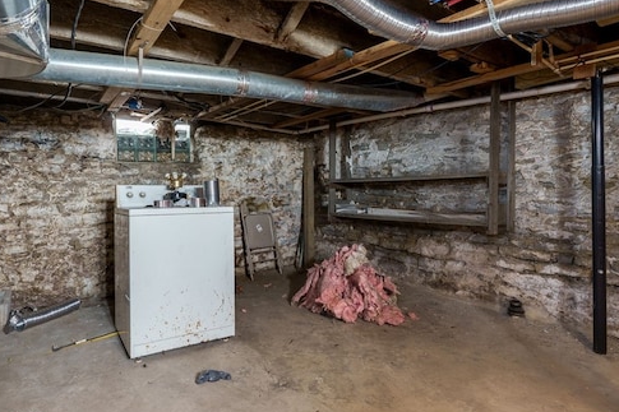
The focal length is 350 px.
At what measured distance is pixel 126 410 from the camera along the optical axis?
175 cm

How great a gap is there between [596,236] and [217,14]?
9.06 feet

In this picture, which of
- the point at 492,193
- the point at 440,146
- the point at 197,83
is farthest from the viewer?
the point at 440,146

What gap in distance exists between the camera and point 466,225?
3.08 meters

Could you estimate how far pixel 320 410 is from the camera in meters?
1.84

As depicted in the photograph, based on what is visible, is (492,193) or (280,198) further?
(280,198)

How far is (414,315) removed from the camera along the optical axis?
309 centimetres

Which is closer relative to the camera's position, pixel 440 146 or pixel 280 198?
pixel 440 146

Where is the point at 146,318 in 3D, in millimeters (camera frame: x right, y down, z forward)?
(-1109, 756, 2259)

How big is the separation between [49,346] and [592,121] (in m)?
4.05

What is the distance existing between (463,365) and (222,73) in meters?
2.39

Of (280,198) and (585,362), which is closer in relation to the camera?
(585,362)

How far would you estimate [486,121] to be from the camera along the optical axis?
3.21 metres

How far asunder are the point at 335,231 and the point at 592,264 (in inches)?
97.3

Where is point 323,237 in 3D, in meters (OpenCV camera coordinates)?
(0.16, 0.41, 4.64)

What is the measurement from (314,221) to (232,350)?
8.18ft

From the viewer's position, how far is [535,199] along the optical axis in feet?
9.86

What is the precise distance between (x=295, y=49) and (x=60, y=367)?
243cm

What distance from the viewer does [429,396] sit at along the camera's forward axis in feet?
6.61

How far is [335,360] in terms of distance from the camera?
2.36 m

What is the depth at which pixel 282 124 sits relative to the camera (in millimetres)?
4075

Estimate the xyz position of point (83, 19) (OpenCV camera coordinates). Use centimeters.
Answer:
(-122, -101, 170)

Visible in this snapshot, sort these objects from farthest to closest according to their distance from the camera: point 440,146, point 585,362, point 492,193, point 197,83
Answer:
point 440,146
point 492,193
point 585,362
point 197,83
